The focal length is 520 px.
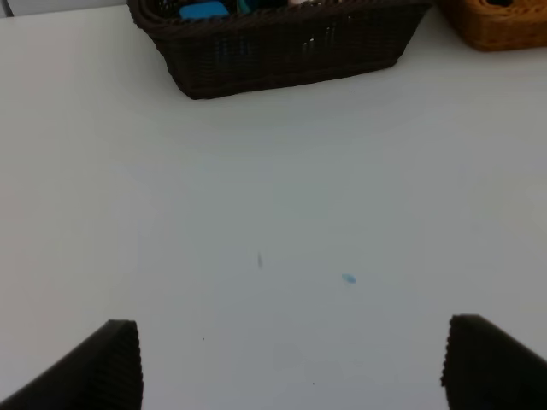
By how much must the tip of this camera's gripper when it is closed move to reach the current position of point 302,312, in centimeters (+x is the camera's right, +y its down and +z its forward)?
(1.4, 4.8, 26.4)

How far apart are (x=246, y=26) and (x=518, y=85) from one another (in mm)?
308

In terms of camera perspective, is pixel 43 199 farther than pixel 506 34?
No

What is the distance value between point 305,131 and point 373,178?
0.087 meters

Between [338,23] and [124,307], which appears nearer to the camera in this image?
[124,307]

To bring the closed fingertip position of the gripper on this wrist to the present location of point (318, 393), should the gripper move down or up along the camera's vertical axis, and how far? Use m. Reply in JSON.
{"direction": "down", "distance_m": 0.094}

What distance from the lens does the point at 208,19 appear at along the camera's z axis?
46.2cm

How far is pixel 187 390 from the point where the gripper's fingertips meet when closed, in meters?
0.252

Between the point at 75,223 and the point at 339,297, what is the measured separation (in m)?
0.227

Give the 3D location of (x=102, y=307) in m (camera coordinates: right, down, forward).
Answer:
(-0.130, 0.073, 0.387)

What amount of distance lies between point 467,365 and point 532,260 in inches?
14.07

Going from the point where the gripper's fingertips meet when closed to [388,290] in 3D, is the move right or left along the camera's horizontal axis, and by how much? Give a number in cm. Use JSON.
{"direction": "right", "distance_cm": 8.1}

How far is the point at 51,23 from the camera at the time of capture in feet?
2.057

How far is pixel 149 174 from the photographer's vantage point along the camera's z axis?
1.556 feet

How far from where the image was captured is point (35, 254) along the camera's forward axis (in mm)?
415

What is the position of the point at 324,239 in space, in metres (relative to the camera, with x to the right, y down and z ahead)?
(0.038, 0.026, 0.430)

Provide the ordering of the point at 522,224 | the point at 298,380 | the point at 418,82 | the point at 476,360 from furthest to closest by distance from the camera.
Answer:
the point at 418,82 → the point at 522,224 → the point at 298,380 → the point at 476,360

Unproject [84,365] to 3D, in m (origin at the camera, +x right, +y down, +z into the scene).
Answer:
(-0.036, 0.029, 0.096)

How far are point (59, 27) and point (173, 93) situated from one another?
190 millimetres

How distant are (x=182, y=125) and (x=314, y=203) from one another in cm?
16.2

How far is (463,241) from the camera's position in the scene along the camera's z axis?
43.1cm

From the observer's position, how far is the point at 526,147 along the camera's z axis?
50.5 centimetres

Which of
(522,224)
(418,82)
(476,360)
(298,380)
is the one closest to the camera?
(476,360)

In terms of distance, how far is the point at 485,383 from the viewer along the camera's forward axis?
96 mm

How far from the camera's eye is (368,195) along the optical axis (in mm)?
463

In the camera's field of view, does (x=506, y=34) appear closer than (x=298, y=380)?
No

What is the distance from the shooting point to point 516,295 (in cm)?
39.9
